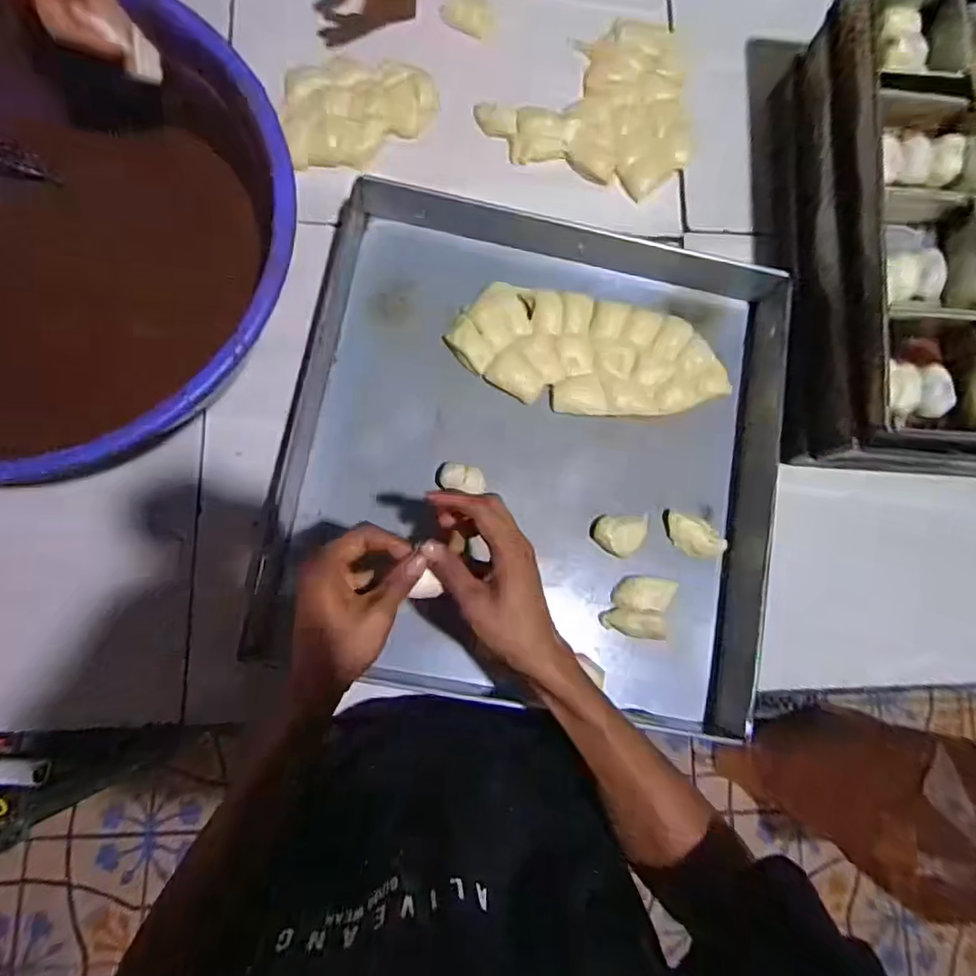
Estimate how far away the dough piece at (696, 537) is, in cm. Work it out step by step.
Edge pixels: (666, 527), (727, 547)
Physical size ≈ 6.5 cm
Size in the image = √((727 − 666)² + (547 − 527)²) = 64 px
Focal length ≈ 590 px
Distance from the camera = focal length × physical size ÷ size in the image = 590 × 6.5 ÷ 64 = 59.9 cm
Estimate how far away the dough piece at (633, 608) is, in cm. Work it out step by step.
Edge pixels: (599, 616), (667, 633)
Physical size ≈ 6.9 cm
Size in the image = √((667 − 599)² + (633 − 616)²) = 70 px
Distance from the camera = focal length × physical size ÷ size in the image = 590 × 6.9 ÷ 70 = 58.2 cm
